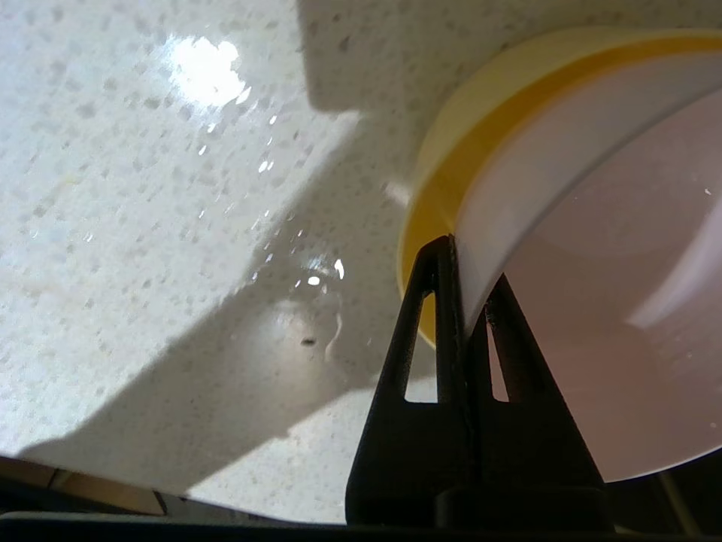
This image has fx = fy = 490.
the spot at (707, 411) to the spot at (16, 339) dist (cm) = 26.7
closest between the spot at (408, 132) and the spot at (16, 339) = spot at (408, 132)
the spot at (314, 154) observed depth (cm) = 16.7
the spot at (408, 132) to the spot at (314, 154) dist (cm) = 3.2
